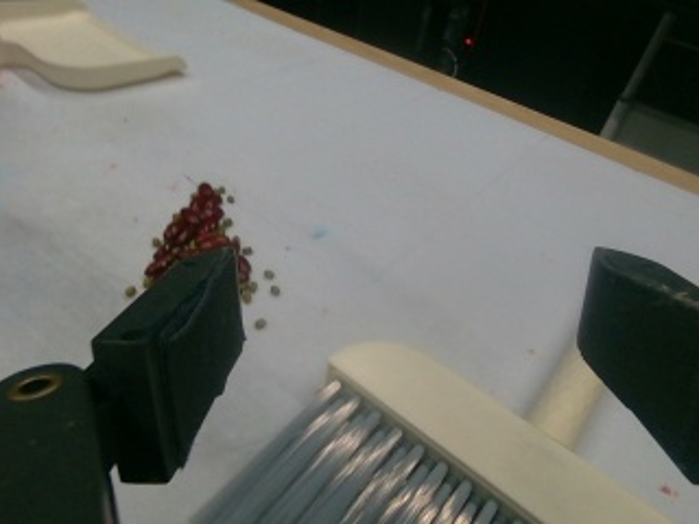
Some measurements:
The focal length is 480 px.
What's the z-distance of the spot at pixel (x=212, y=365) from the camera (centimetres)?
8.6 cm

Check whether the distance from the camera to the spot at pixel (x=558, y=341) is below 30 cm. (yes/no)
Yes

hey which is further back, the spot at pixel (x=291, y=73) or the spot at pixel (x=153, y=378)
The spot at pixel (x=291, y=73)

